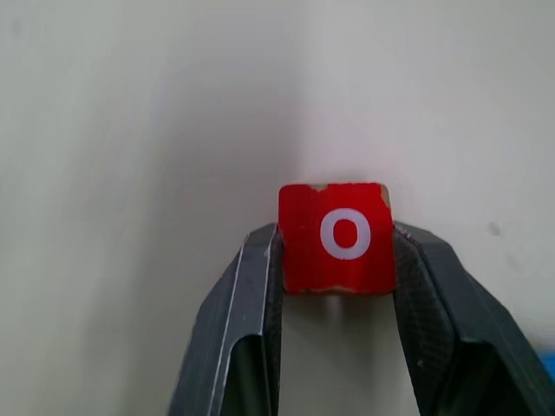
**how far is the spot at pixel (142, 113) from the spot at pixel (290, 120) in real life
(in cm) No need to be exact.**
Somewhere around 5 centimeters.

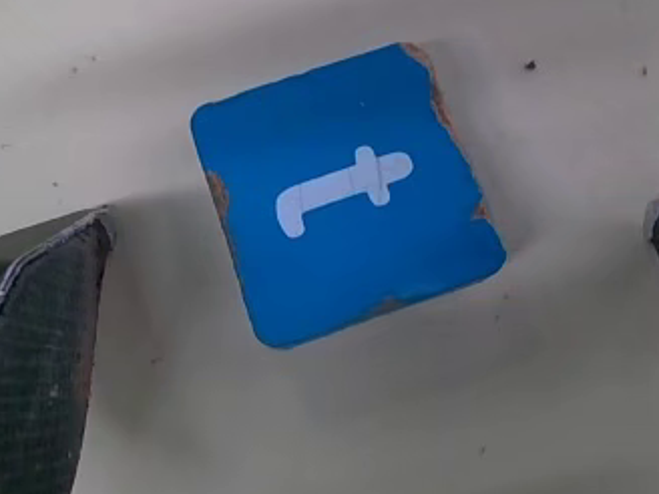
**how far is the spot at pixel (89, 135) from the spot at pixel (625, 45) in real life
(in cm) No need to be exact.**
Somewhere around 8 centimeters.

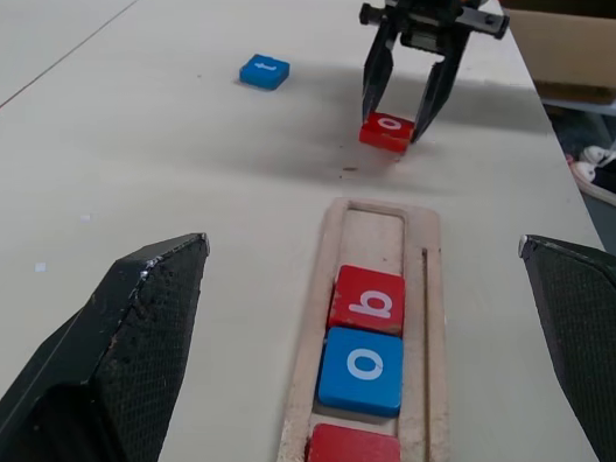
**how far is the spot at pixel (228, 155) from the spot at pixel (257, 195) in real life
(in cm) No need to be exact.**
Somewhere around 4 centimeters.

